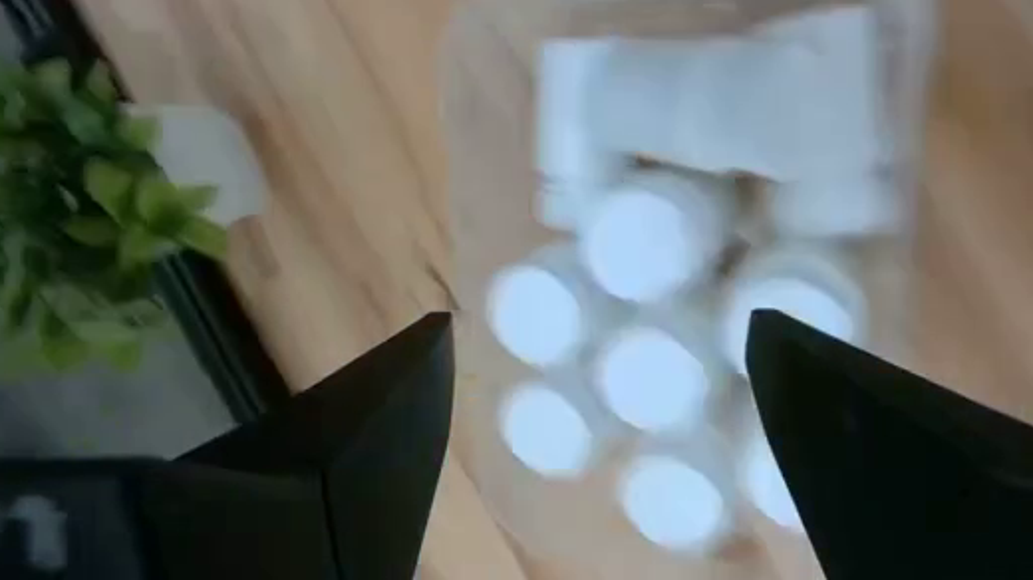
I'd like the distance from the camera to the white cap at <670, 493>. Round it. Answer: 21cm.
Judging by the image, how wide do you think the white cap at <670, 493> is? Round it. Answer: 4cm.
